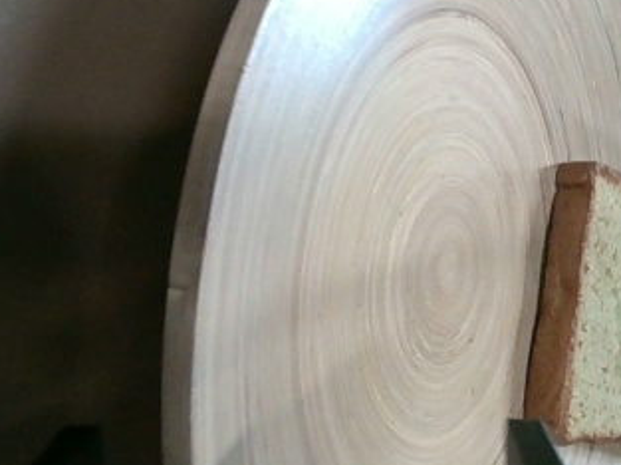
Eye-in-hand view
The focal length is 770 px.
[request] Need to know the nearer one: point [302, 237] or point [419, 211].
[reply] point [302, 237]
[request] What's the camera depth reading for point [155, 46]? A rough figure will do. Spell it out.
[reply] eighteen centimetres
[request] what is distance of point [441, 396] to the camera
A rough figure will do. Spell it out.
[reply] twenty-seven centimetres
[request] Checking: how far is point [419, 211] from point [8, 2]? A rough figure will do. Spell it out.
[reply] fifteen centimetres
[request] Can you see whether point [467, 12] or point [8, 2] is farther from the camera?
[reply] point [467, 12]
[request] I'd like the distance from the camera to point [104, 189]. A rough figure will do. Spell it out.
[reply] eighteen centimetres
